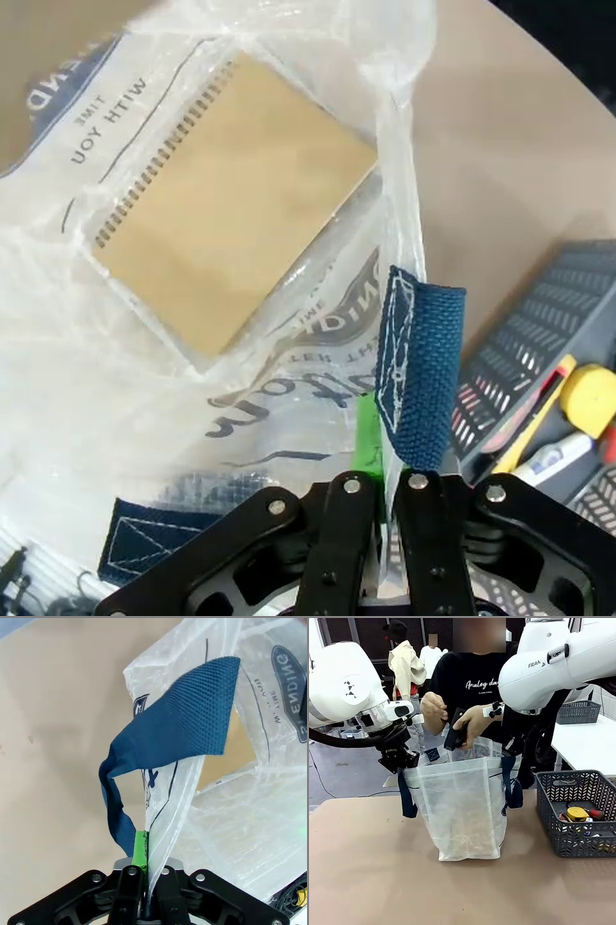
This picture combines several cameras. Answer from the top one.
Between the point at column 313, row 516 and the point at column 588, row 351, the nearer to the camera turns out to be the point at column 313, row 516.
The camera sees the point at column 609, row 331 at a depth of 38 cm.
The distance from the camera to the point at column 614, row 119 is 34 cm.
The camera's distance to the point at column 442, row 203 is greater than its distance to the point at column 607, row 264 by 9 cm.
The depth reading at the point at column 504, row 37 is 34 cm.
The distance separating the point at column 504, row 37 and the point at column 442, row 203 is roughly 17 cm.
